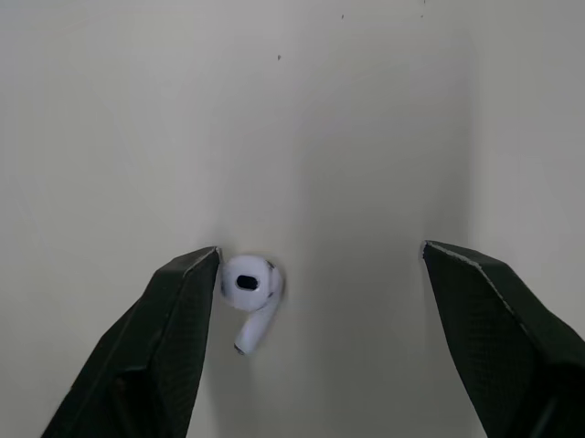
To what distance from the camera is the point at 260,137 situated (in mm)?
98

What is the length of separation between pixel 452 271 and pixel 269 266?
0.154 ft

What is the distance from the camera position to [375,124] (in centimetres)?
9.7

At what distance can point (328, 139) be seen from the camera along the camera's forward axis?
98 mm

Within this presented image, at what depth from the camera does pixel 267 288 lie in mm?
98

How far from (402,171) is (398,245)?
0.069 feet

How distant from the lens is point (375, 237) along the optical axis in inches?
3.95

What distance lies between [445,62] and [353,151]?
0.110 feet

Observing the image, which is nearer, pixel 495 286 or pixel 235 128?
pixel 495 286

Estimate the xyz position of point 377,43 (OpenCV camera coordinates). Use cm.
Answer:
(2.2, -4.6, 9.3)

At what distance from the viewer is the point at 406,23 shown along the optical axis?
9.2cm

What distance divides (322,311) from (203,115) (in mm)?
65

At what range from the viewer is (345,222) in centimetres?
9.9

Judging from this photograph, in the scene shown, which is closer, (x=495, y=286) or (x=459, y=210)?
(x=495, y=286)

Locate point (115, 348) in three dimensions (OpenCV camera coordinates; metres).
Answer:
(-0.031, 0.022, 0.061)

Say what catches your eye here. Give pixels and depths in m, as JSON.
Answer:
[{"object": "earbud", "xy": [249, 290], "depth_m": 0.098}, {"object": "table", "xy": [366, 110], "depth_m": 0.096}]

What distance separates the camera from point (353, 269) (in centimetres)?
10.2
